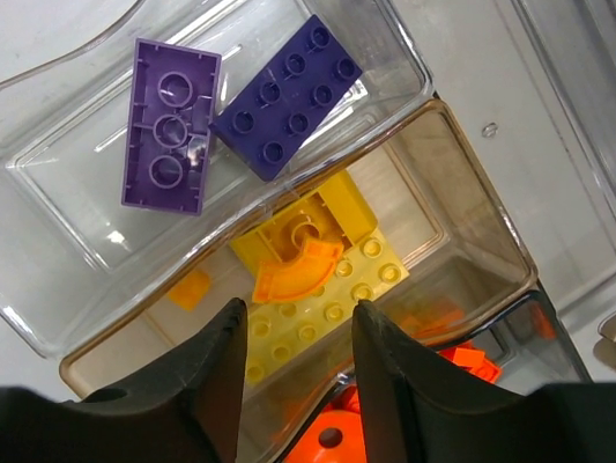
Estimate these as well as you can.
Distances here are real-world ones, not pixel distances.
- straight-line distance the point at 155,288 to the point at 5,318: 10.6 cm
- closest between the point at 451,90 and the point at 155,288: the point at 155,288
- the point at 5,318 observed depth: 20.9 cm
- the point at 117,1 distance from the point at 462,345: 22.4 cm
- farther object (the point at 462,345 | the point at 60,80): the point at 462,345
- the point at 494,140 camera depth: 22.0 cm
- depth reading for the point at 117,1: 18.8 cm
